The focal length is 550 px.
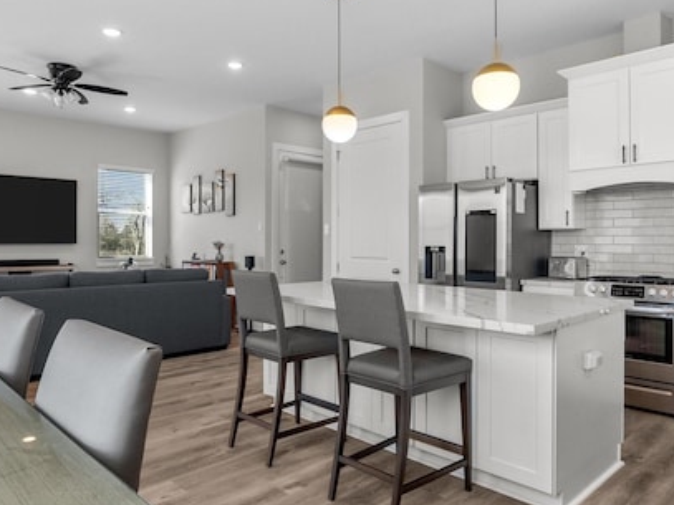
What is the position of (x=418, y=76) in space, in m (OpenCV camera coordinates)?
(0.73, -1.59, 5.01)

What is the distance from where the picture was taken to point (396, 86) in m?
5.20

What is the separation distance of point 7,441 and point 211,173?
22.5ft

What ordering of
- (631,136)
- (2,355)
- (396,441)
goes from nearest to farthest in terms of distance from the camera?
(2,355), (396,441), (631,136)

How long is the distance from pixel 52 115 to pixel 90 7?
3.85m

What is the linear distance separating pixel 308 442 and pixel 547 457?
133cm

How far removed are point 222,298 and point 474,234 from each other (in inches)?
99.0

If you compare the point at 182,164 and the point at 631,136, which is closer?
the point at 631,136

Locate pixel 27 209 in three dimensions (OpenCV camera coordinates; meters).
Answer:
(-4.01, -0.56, 7.04)

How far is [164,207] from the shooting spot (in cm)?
840

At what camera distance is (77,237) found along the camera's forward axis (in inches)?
295

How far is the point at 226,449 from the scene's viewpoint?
3.01 metres

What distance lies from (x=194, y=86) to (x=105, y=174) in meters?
2.70

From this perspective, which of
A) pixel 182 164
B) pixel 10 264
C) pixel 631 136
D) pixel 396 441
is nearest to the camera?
pixel 396 441

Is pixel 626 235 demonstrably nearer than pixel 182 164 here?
Yes

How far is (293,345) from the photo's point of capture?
2874 millimetres

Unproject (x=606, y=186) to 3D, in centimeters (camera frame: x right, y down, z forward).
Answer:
(197, -49, 411)

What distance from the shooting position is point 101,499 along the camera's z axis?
773 mm

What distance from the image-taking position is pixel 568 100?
4262 millimetres

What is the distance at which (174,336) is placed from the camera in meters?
5.12

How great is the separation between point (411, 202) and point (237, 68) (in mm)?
2148

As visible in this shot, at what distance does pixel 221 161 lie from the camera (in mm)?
7433

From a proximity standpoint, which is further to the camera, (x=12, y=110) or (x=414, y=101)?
(x=12, y=110)
